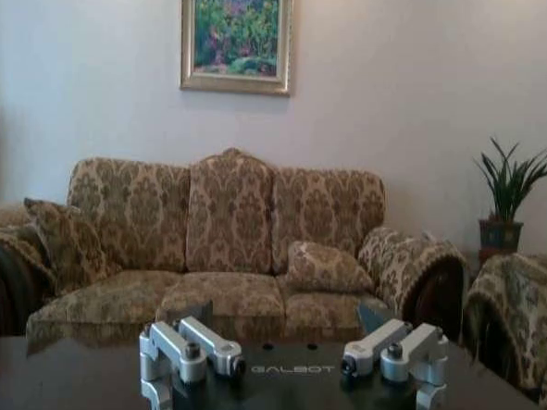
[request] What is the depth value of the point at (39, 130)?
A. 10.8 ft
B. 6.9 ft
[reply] B
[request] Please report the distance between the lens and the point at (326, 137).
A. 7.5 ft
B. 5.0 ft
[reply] A
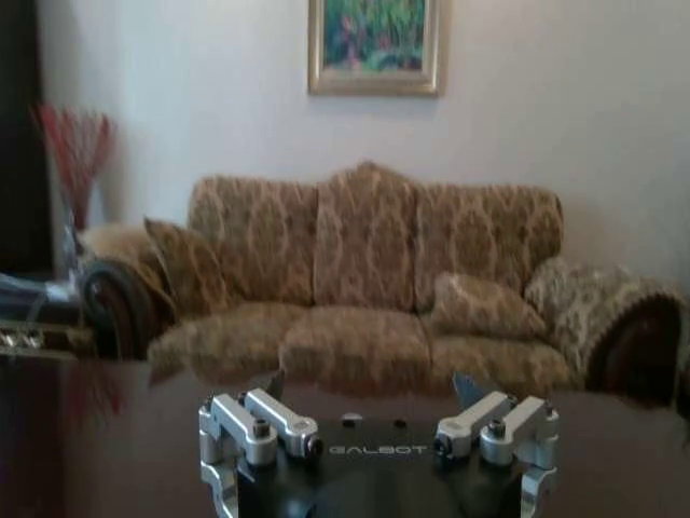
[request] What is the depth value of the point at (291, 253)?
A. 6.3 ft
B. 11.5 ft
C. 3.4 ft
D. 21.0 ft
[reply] A
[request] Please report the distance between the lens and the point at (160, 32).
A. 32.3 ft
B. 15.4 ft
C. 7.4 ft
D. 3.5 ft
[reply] C
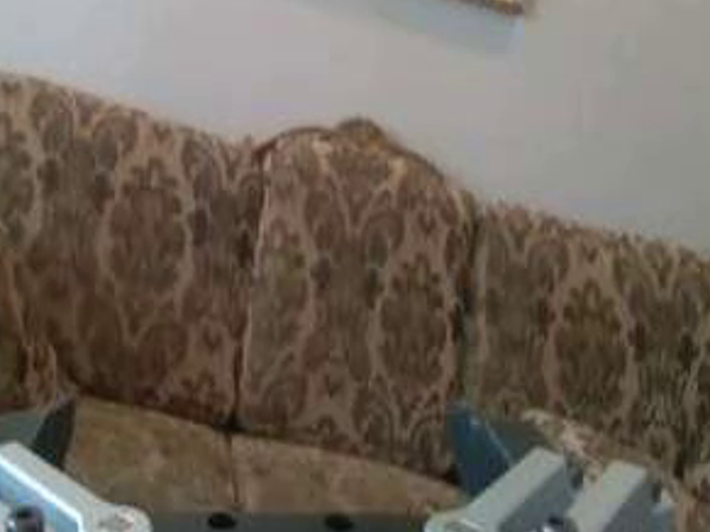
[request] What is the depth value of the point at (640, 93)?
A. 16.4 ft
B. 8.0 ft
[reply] B
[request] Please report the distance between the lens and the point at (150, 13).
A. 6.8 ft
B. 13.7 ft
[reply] A
